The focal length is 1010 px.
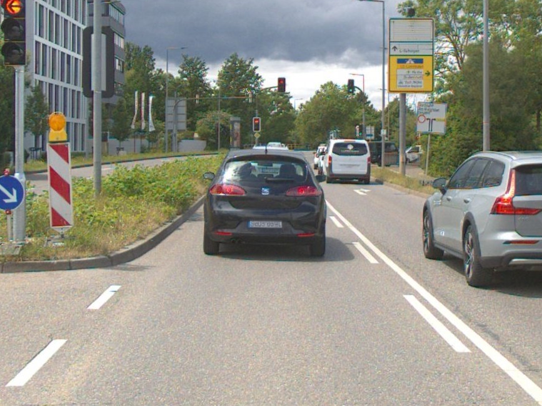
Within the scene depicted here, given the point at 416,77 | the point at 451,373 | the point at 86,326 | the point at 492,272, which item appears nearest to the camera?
the point at 451,373

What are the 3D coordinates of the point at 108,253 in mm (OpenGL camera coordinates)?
(-2023, -595, -12654)

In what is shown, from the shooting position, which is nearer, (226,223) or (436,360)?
(436,360)

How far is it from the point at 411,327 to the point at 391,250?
6508 mm

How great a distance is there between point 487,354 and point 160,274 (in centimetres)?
521

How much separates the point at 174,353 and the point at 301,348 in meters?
0.98

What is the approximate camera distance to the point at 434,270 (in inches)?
503

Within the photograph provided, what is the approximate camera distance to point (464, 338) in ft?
26.8

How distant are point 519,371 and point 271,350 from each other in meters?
1.81

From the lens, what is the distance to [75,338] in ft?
26.5

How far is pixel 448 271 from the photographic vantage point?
12661mm

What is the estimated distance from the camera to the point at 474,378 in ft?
22.3

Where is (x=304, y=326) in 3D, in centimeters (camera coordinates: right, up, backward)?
(30, -102, -881)

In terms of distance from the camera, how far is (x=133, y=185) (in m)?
19.8

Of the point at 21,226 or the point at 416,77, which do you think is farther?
the point at 416,77

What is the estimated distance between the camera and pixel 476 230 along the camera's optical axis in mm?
11411

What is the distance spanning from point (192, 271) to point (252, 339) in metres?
4.43

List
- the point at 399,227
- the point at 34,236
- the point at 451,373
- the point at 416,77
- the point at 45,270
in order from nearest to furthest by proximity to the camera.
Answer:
the point at 451,373
the point at 45,270
the point at 34,236
the point at 399,227
the point at 416,77

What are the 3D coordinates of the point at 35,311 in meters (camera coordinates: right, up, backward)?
(-2.14, -0.95, -9.32)

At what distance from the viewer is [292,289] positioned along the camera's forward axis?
36.1ft

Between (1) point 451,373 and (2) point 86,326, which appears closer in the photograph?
(1) point 451,373

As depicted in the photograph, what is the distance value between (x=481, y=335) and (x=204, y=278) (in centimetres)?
430

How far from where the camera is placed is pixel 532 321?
29.5ft
